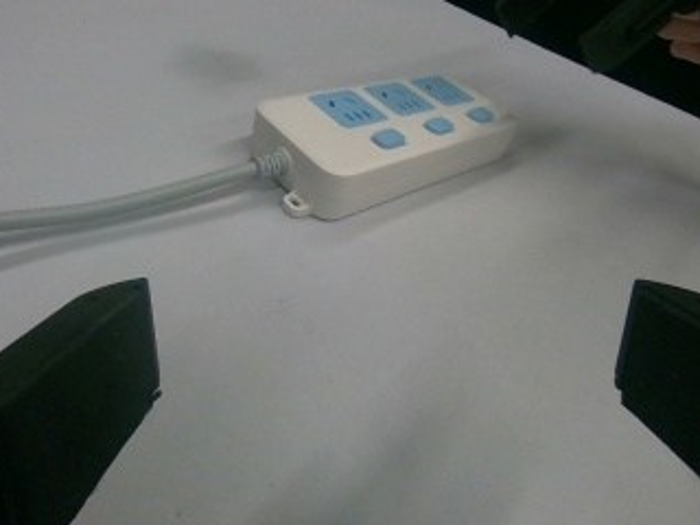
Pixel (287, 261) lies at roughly 21 cm from the camera.
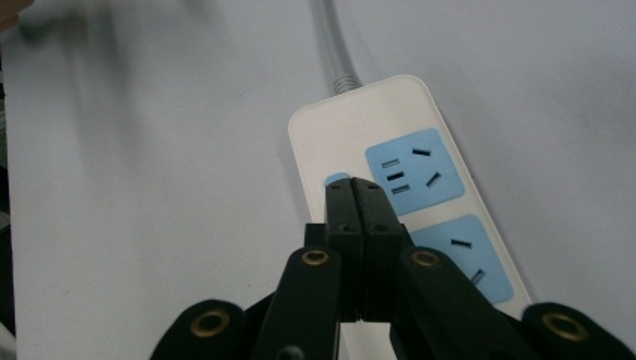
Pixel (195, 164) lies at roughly 20 cm from the camera.
